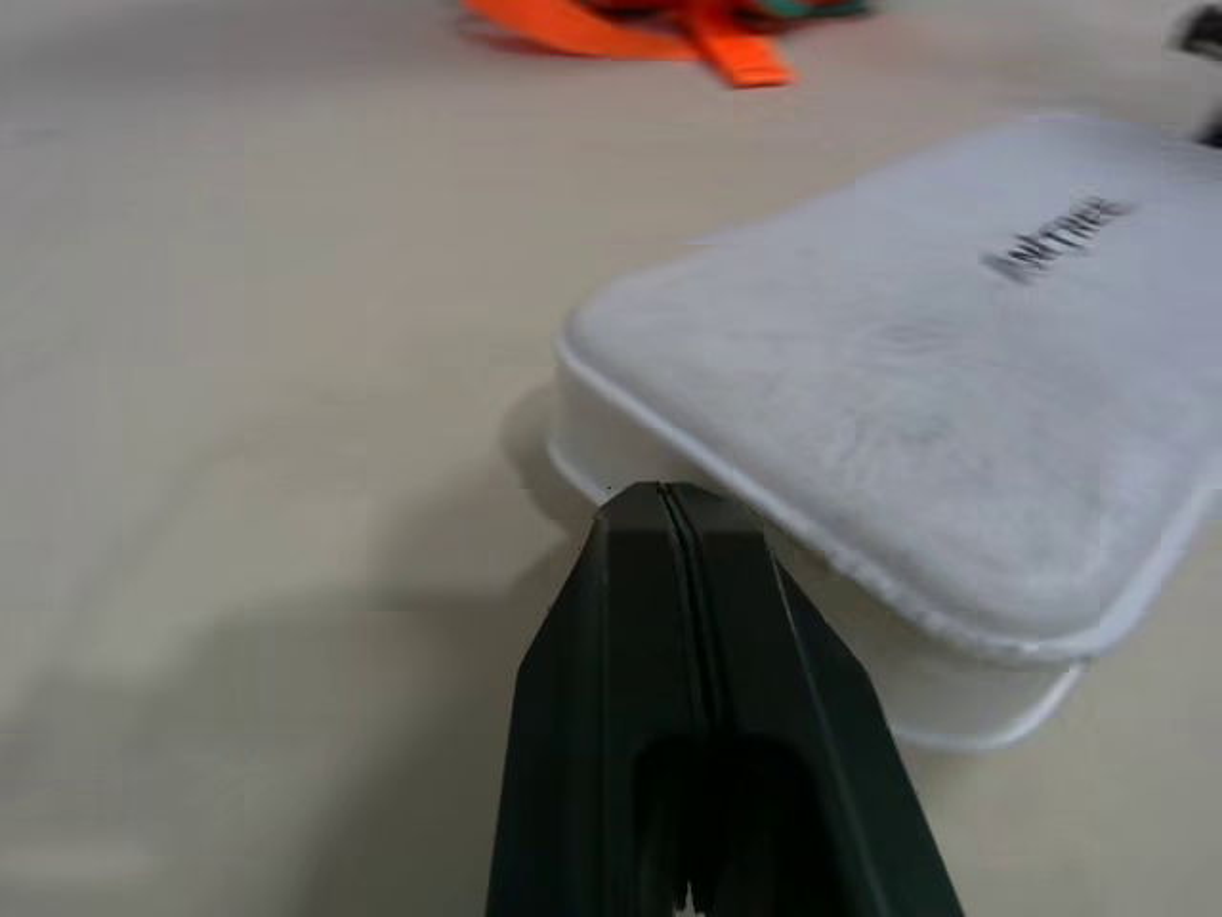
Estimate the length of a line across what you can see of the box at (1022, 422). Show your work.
Real span: about 8.3 cm
Endpoints: (724, 234), (1195, 531)
Apparent span = sqrt((1195 - 724)^2 + (531 - 234)^2) = 557 px
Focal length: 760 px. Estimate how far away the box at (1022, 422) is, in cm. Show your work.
Depth = focal length * real span / apparent span = 760 * 8.3 / 557 = 11.3 cm
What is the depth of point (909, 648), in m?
0.09
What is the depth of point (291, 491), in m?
0.13
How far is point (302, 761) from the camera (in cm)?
9.9
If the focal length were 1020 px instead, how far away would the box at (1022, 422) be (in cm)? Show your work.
Depth = focal length * real span / apparent span = 1020 * 8.3 / 557 = 15.2 cm
